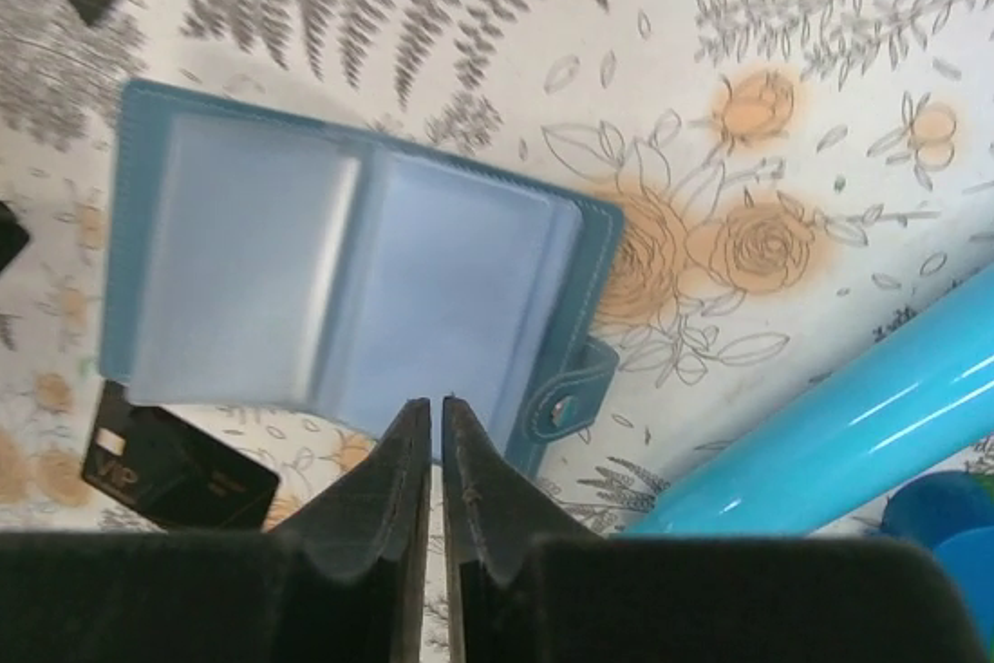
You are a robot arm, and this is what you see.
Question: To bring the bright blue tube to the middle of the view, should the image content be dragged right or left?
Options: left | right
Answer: left

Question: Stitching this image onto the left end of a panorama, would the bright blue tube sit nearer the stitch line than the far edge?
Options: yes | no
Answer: yes

